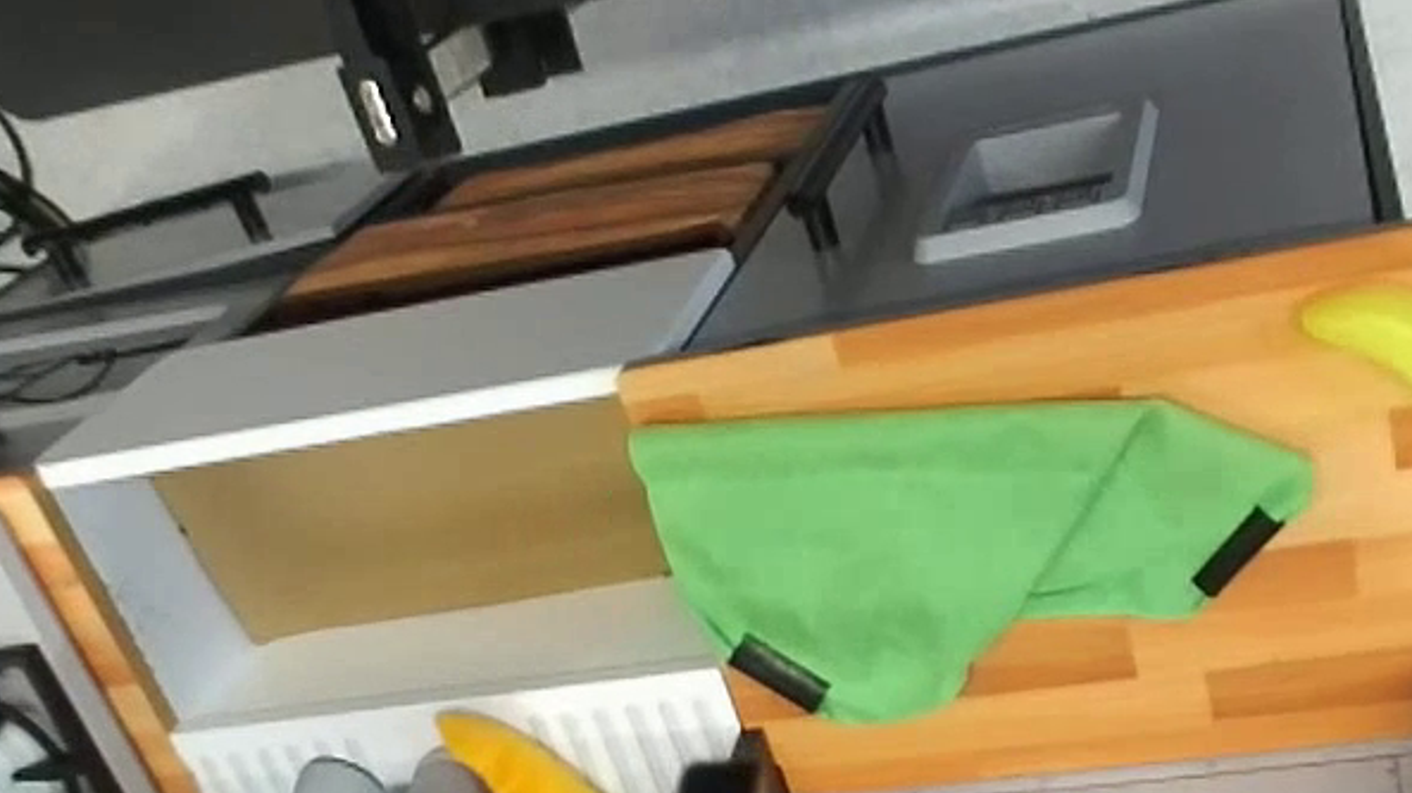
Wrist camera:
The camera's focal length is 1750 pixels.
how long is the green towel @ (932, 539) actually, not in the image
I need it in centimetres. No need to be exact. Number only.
27

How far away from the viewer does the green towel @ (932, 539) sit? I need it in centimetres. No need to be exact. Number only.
76

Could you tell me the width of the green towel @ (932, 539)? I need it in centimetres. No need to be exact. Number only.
11

